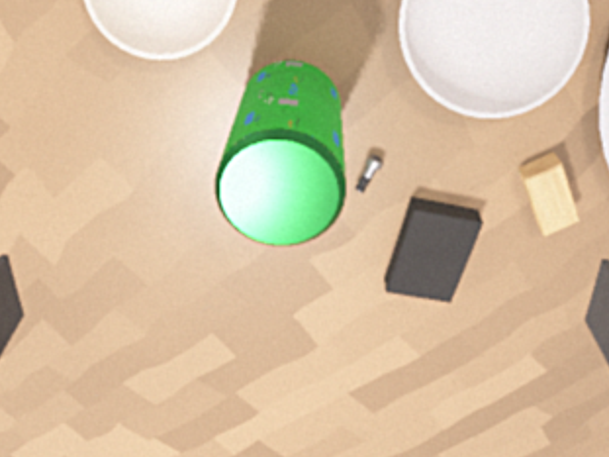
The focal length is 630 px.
Operator: Depth reading at the box near [431, 250], in mm? Tell me briefly.
Robot: Looks like 445 millimeters.
Operator: Depth reading at the can near [284, 157], in mm? Tell me briefly.
Robot: Looks like 297 millimeters.
Operator: Depth reading at the bolt near [369, 171], in mm? Tell me briefly.
Robot: Looks like 424 millimeters.
